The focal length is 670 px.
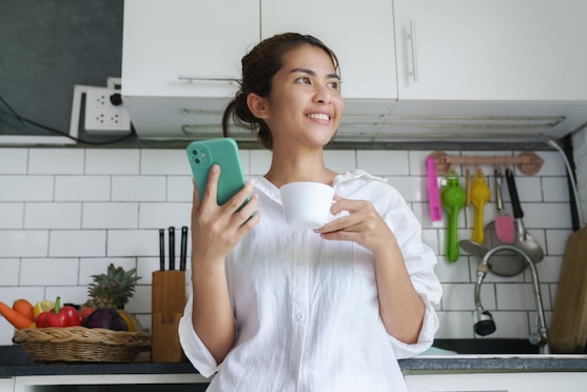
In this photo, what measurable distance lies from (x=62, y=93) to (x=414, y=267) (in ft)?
5.01

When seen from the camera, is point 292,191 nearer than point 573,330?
Yes

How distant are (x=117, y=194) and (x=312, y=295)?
1.22 metres

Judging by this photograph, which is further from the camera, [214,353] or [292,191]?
[214,353]

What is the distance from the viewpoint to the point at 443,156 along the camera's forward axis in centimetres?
237

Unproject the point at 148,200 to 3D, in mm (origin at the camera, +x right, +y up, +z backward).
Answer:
(-490, -16, -2253)

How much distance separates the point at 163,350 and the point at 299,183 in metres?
0.90

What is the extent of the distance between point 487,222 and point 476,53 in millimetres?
608

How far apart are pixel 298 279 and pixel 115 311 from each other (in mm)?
764

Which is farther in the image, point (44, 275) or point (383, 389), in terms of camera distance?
point (44, 275)

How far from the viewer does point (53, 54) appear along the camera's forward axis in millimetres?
2345

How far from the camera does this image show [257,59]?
1419 mm

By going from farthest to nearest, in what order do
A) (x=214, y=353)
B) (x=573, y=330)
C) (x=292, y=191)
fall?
(x=573, y=330), (x=214, y=353), (x=292, y=191)

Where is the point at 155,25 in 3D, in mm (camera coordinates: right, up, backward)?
(-413, 510, -2001)

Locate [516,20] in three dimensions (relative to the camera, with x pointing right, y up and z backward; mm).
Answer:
(699, 549, -2113)

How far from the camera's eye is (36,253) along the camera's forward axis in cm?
218

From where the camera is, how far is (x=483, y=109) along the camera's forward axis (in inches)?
83.3

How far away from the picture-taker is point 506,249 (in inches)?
89.2

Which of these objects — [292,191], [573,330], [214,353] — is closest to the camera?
[292,191]

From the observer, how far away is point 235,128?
2165 millimetres

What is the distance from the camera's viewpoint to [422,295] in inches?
50.7

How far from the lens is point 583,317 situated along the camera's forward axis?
206cm
